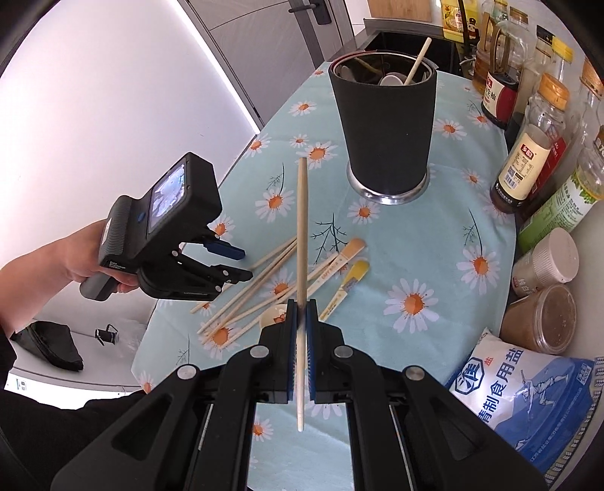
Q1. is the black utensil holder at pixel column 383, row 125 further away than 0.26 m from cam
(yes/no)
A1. no

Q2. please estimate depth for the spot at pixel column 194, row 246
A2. 0.357 m

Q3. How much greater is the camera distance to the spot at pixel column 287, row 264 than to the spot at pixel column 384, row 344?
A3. 0.071 m

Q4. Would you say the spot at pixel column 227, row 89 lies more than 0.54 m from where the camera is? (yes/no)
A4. yes

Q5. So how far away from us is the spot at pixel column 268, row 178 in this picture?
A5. 0.363 m

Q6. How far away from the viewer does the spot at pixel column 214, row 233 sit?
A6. 0.281 m

